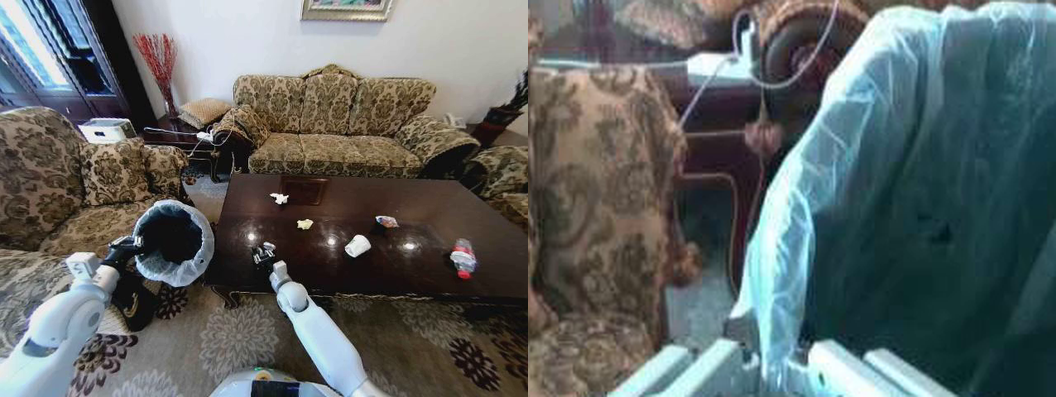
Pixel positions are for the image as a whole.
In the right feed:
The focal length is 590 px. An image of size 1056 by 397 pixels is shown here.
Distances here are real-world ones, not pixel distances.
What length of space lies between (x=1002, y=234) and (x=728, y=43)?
1.45 meters

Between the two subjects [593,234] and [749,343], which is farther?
[593,234]

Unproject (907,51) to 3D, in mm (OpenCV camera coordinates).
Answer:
(44, -42, 223)

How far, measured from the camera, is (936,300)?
0.27m

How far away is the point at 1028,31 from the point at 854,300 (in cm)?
10.6

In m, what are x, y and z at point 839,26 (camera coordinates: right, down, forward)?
(0.109, -0.298, 1.337)

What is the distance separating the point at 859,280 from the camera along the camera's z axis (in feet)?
0.82

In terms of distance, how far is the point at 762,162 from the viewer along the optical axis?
144.8 centimetres

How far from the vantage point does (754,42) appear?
1.42 meters

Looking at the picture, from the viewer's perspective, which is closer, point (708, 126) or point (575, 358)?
point (575, 358)

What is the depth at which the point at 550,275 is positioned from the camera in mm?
880

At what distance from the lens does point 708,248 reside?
1650 mm

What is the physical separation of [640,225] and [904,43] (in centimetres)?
72.3

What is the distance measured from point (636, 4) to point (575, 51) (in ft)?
0.75

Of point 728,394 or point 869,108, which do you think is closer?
point 728,394

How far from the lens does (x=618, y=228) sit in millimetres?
881

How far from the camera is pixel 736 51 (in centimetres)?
154.1
